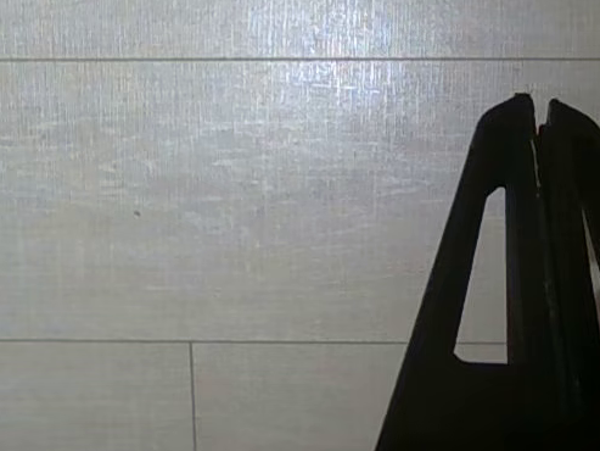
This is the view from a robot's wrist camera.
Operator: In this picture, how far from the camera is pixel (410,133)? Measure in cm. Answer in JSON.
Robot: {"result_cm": 52.8}
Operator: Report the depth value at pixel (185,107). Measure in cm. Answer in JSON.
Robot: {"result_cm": 55.8}
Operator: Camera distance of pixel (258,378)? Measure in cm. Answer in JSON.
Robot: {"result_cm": 58.2}
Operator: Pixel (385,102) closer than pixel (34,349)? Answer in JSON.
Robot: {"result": true}
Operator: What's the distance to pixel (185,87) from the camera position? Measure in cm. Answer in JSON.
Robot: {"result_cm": 55.6}
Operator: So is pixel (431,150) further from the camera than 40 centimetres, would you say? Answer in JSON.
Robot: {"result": true}
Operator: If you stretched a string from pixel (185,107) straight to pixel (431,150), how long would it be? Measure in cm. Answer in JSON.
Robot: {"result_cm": 16.9}
